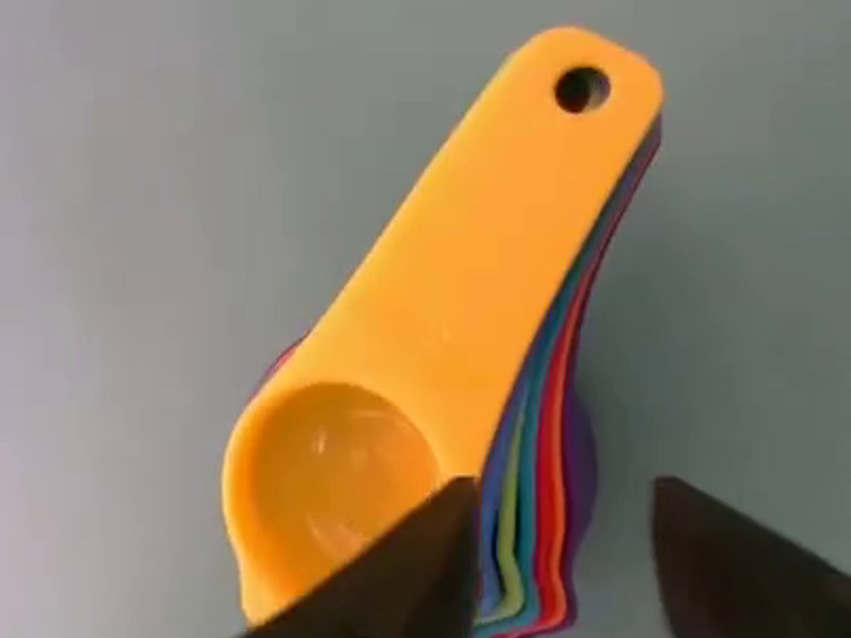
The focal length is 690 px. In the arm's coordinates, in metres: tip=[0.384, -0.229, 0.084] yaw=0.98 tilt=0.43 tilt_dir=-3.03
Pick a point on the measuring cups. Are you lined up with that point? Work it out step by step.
Measuring cups: at (438, 402)
Going straight down, the gripper lands at: (622, 453)
Offset right in the picture ≈ -0.022 m
Offset up in the picture ≈ 0.017 m
Picture right, in the arm's axes = (cos(yaw), sin(yaw)) = (cos(0.98), sin(0.98)) = (0.557, 0.830)
Picture up, in the arm's axes = (-sin(yaw), cos(yaw)) = (-0.830, 0.557)
Move = offset right * picture right + offset up * picture up = -0.022 * (0.557, 0.830) + 0.017 * (-0.830, 0.557) = (-0.026, -0.009) m
New position = tip + move = (0.384, -0.229) + (-0.026, -0.009) = (0.358, -0.238) m
Distance to move = sqrt((-0.026)^2 + (-0.009)^2) = 0.028 m
Lined up (within 0.02 m)? 0.028 >= 0.02, so no
